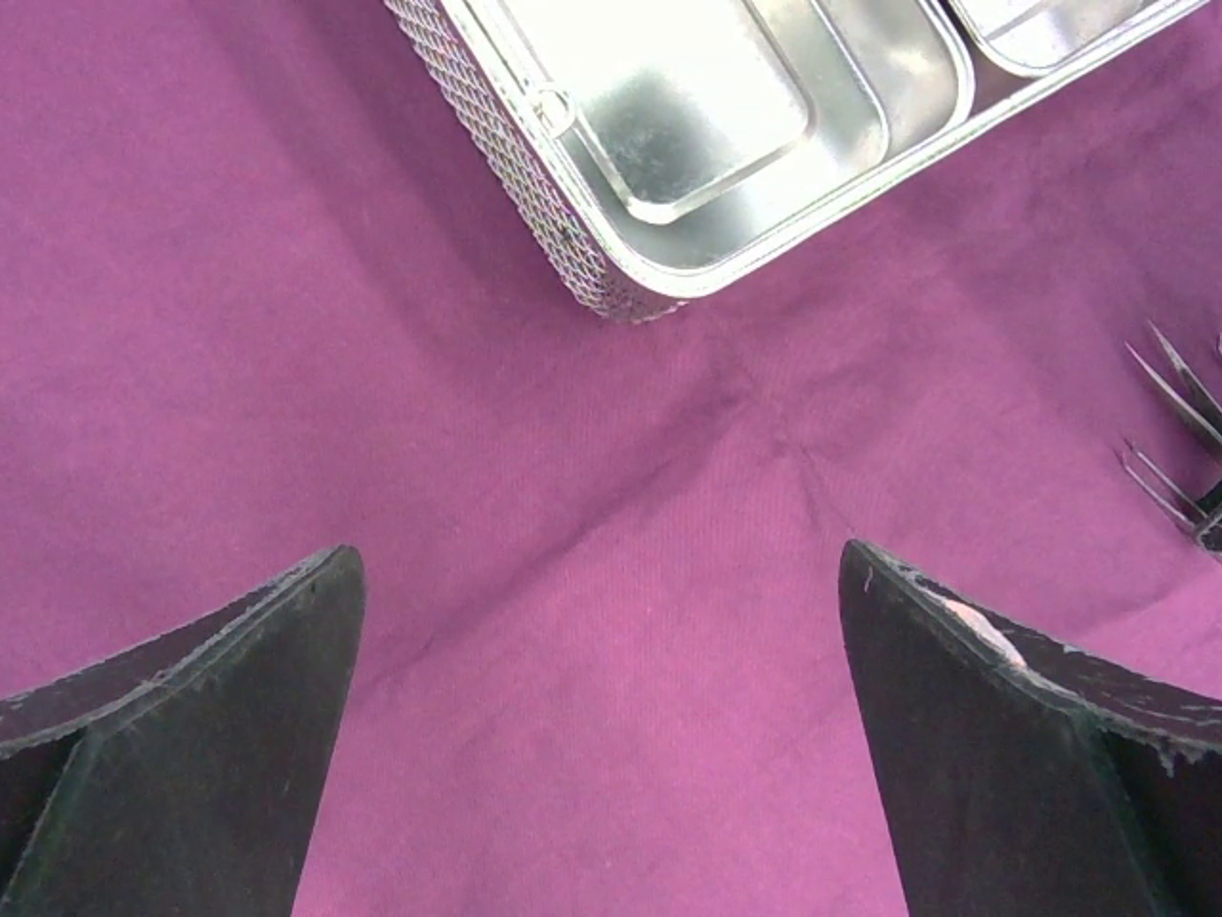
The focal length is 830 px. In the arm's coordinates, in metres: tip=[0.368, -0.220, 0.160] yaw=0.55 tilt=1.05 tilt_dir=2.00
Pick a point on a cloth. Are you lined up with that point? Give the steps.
Cloth: at (193, 342)
Going straight down, the gripper lands at: (520, 579)
Error right in the image ≈ -0.110 m
Error up in the image ≈ 0.077 m
Image right, in the arm's axes = (cos(yaw), sin(yaw)) = (cos(0.55), sin(0.55)) = (0.853, 0.523)
Image up, in the arm's axes = (-sin(yaw), cos(yaw)) = (-0.523, 0.853)
Move = error right × image right + error up × image up = -0.110 × (0.853, 0.523) + 0.077 × (-0.523, 0.853) = (-0.134, 0.008) m
Goal = tip + move = (0.368, -0.220) + (-0.134, 0.008) = (0.234, -0.212) m
Distance to move = √((-0.134)² + 0.008²) = 0.134 m
Lined up (within 0.02 m)? 0.134 ≥ 0.02, so no
